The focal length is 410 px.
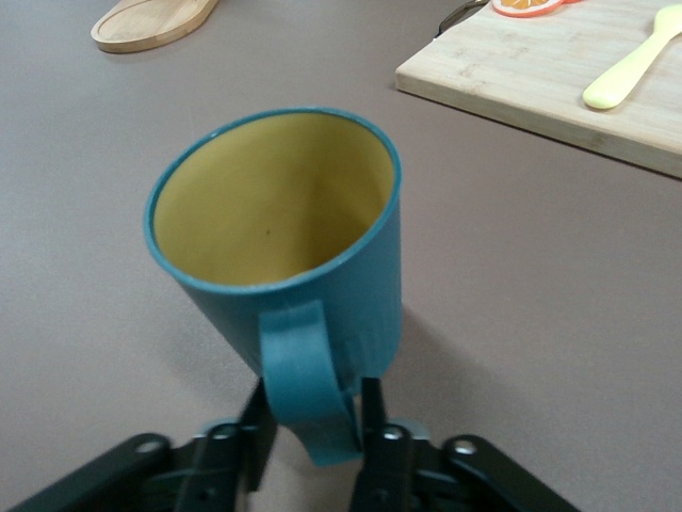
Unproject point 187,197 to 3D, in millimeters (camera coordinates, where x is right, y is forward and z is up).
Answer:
(-56, 146, 22)

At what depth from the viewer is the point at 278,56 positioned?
1.297 ft

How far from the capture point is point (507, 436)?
0.162 m

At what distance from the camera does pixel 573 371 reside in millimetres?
174

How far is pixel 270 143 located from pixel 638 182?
212 mm

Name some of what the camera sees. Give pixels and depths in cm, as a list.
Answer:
- cup (287, 213): 17.7 cm
- board (553, 63): 29.3 cm

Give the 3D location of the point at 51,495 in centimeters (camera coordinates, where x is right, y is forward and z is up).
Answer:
(-6.5, 9.1, -5.2)

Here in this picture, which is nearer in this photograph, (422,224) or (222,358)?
(222,358)

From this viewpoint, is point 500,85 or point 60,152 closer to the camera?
point 500,85

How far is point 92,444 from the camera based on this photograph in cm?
18.4

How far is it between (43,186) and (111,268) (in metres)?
0.127

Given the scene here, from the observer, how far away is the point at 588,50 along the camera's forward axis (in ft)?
0.973

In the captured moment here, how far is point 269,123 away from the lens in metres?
0.148

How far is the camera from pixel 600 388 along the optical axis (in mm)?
168

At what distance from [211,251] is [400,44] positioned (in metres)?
0.308

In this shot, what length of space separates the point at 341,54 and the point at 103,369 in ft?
1.055

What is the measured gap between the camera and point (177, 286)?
0.770ft

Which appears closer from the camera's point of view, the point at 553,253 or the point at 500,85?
the point at 553,253
